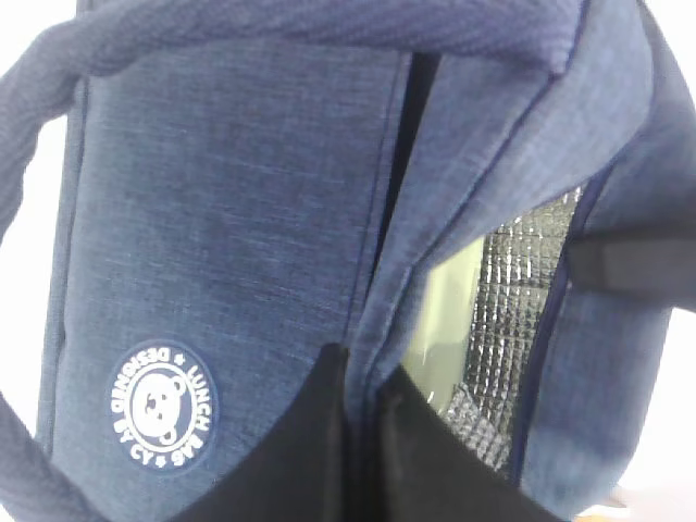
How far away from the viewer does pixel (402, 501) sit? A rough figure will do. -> 0.06 metres
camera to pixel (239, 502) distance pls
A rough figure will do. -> 0.06 metres
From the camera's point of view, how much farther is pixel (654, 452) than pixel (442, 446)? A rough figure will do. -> 0.27 metres
